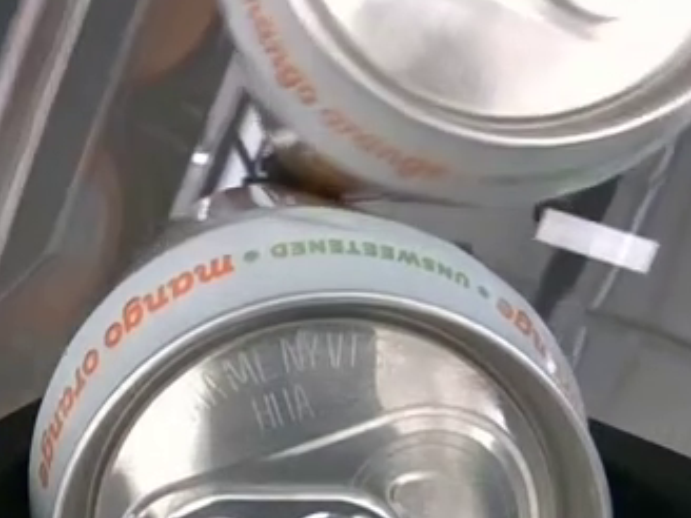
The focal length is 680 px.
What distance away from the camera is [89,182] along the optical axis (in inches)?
7.68

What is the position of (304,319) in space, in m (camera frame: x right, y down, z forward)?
(-0.004, 0.006, 0.069)

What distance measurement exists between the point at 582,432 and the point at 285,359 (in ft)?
0.106

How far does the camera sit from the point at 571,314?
210 mm

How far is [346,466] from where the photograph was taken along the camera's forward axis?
7.0cm

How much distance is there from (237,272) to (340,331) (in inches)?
0.48

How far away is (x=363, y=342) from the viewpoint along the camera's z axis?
0.231ft

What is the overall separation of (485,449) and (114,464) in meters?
0.039

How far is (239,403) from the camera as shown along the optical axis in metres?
0.068

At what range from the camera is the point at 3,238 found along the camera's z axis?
0.194m

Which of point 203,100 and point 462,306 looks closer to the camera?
point 462,306

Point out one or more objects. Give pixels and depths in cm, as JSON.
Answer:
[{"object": "mango orange can", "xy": [323, 487], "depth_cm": 6.9}]

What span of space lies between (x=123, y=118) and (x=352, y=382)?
15.0 centimetres

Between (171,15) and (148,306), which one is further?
(171,15)

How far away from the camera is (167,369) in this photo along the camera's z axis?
0.220ft

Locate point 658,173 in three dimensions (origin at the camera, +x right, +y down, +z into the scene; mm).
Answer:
(86, -23, 208)

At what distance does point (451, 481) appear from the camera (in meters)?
0.073
